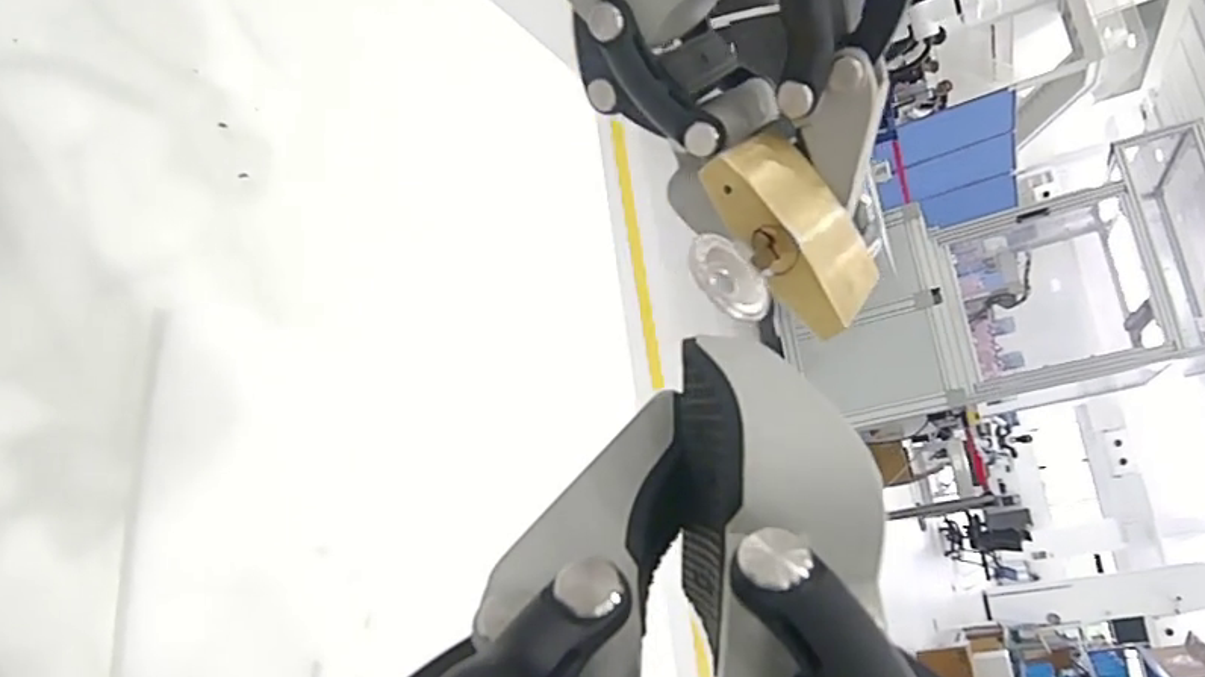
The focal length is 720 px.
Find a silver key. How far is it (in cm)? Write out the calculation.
Location: (724, 276)
Edge pixels: (693, 240), (762, 319)
Apparent span = sqrt((762 - 693)^2 + (319 - 240)^2) = 105 px
Actual span: about 2.4 cm
Distance = focal length * actual span / apparent span = 720 * 2.4 / 105 = 16.5 cm
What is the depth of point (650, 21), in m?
0.155
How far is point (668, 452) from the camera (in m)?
0.113
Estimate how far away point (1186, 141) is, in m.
2.999
